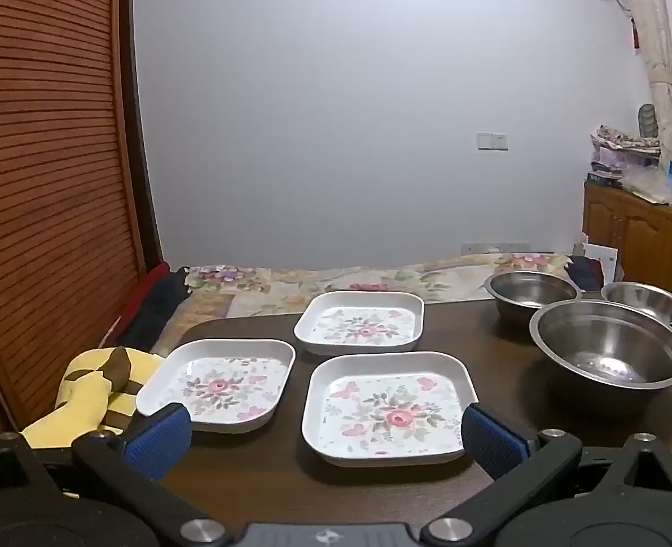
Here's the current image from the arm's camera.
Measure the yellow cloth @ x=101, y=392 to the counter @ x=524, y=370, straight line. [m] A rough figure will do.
0.54

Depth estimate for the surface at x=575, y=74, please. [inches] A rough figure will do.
75

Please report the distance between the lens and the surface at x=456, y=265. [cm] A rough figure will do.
148

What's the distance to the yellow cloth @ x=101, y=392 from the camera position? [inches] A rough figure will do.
20

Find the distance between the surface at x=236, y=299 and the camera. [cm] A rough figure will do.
130

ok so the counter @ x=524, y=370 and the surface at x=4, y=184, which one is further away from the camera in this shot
surface at x=4, y=184

